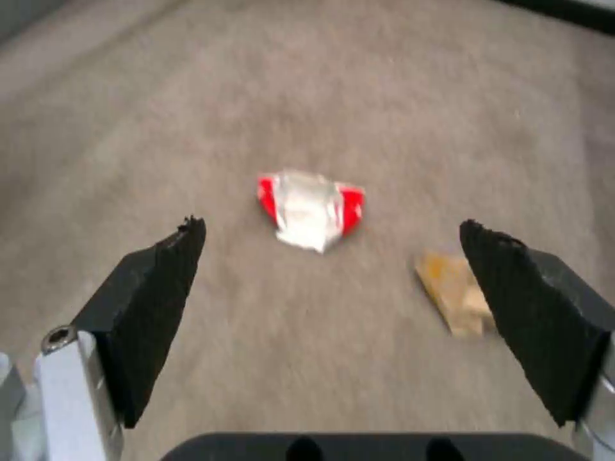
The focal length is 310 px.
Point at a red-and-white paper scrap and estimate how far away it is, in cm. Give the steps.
Pixel: (311, 208)
Edge pixels: (257, 196), (357, 224)
Apparent span = √((357 - 257)² + (224 - 196)²) = 104 px
Physical span ≈ 14.3 cm
Distance from the camera = focal length × physical span / apparent span = 310 × 14.3 / 104 = 42.6 cm
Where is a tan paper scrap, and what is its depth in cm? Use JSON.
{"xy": [456, 293], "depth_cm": 37.5}
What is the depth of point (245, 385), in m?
0.336
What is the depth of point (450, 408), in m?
0.339
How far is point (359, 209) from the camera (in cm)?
45.4
